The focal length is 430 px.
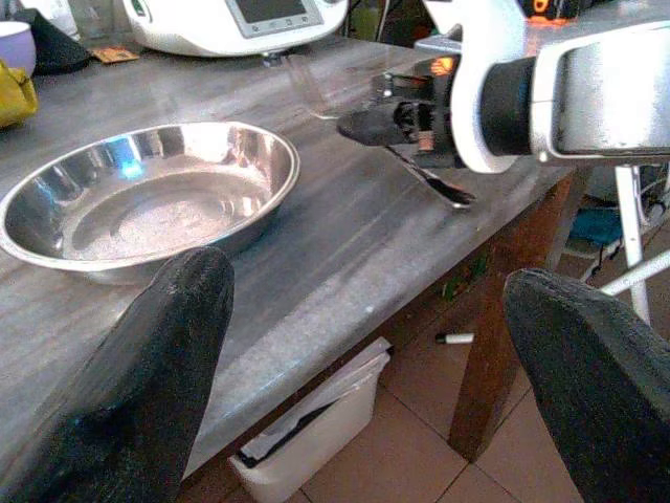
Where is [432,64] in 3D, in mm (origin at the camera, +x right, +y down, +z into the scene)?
(48, -93, 212)

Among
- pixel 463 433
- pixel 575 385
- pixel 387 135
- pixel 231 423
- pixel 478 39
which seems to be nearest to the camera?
pixel 575 385

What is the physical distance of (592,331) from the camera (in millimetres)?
71

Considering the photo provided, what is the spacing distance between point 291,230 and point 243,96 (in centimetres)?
24.6

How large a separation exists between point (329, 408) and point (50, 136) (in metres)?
0.535

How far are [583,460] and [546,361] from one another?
1.8 centimetres

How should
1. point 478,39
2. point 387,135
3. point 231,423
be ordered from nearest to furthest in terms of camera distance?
point 231,423 → point 478,39 → point 387,135

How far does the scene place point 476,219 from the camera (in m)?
0.231

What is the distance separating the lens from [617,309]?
73 millimetres

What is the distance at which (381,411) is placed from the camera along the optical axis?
936 millimetres

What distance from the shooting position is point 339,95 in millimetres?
413

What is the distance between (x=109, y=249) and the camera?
0.751 feet

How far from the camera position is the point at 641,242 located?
75.8cm

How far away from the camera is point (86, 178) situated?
0.262 m

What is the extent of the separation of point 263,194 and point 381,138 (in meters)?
0.080

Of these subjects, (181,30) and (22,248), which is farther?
(181,30)

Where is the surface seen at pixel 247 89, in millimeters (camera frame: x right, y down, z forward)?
(-93, -168, 442)

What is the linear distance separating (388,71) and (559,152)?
0.325 meters

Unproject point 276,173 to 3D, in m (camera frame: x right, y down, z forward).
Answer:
(-0.038, -0.048, 0.268)

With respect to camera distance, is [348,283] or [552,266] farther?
[552,266]

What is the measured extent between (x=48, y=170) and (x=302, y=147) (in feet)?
0.531

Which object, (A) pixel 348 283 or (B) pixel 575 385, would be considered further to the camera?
(A) pixel 348 283

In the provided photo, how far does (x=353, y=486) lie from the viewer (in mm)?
808
